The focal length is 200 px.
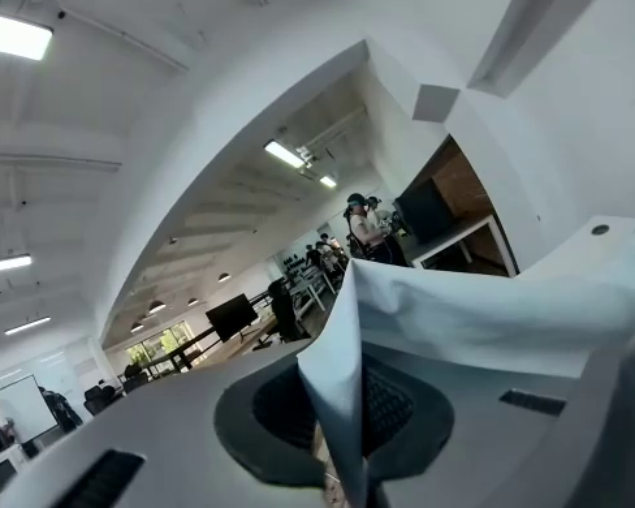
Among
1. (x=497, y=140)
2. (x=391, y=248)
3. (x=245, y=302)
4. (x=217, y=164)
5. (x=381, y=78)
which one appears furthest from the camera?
(x=245, y=302)

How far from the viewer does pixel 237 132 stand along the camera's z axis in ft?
3.80

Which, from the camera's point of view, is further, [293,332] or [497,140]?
[293,332]

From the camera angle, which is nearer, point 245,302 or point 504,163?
point 504,163

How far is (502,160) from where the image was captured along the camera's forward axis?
0.69m

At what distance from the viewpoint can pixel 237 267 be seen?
595.3 cm

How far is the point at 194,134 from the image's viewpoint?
1279 millimetres

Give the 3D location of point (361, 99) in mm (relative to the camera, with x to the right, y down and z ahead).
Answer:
(657, -2393, 2499)

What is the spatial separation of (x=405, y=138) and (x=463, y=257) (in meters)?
1.91

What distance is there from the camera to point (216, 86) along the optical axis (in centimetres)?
114.4

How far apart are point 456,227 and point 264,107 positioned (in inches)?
70.79

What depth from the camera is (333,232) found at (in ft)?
18.09

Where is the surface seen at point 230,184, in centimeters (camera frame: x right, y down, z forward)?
(-180.4, -142.7, 376.3)

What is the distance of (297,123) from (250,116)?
2134 millimetres

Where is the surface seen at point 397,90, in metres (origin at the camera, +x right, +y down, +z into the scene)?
(0.501, -1.038, 0.959)

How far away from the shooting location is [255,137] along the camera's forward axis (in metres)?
1.29

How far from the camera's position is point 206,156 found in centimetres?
127.4

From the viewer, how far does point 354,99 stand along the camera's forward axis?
2.76 metres

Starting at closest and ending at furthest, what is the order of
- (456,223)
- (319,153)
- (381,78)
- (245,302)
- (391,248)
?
(381,78) → (456,223) → (391,248) → (245,302) → (319,153)

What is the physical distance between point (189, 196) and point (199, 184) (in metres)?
0.16

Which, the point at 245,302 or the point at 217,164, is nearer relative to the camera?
the point at 217,164

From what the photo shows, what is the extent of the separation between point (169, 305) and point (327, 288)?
505.2 cm

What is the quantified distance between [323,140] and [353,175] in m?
2.42
